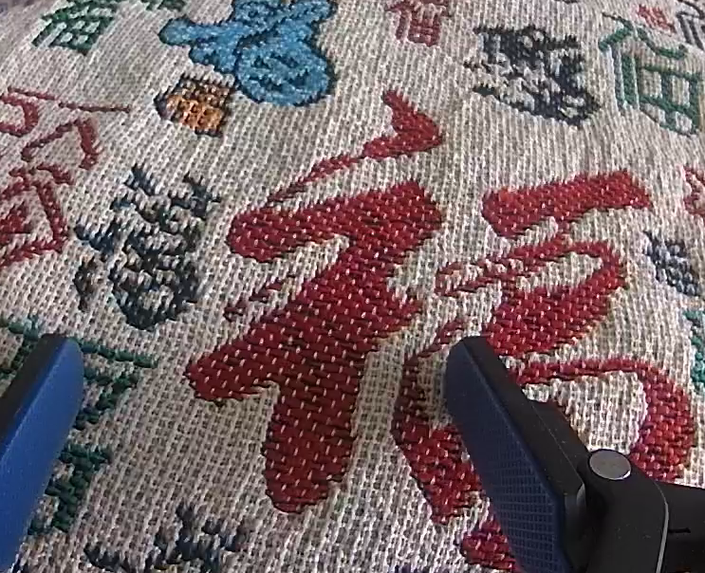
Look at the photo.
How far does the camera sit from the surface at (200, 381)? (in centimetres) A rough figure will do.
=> 12 centimetres
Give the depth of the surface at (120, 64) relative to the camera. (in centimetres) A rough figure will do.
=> 16 centimetres
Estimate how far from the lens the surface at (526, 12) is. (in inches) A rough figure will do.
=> 8 inches
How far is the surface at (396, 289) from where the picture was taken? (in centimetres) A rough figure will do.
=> 14 centimetres
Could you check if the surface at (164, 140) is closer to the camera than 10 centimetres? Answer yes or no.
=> No
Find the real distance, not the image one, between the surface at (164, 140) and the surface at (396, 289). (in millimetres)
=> 74 millimetres
